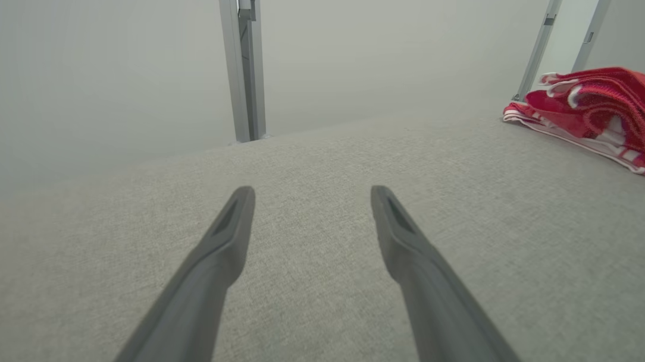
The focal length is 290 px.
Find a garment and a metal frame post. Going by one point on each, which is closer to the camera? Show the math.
Garment: at (609, 113), depth ≈ 28.2 cm
Metal frame post: at (240, 66), depth ≈ 56.2 cm
Depths: 28.2 < 56.2
Closer: garment
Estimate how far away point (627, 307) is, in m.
0.141
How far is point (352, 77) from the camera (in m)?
0.694
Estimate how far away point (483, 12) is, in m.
0.793
